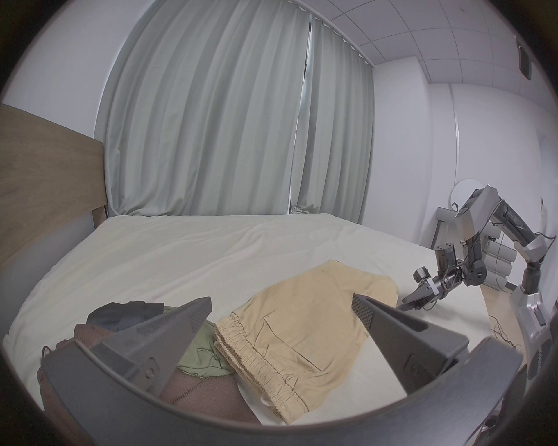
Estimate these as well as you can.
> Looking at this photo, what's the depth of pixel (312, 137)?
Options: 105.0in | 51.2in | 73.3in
51.2in
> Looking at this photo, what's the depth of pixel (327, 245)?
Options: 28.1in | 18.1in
28.1in
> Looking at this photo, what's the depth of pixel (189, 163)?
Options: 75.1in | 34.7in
34.7in
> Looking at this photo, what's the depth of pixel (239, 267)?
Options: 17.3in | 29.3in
17.3in
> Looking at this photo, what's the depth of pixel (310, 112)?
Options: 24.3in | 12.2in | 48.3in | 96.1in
48.3in
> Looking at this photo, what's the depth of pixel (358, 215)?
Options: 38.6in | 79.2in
79.2in
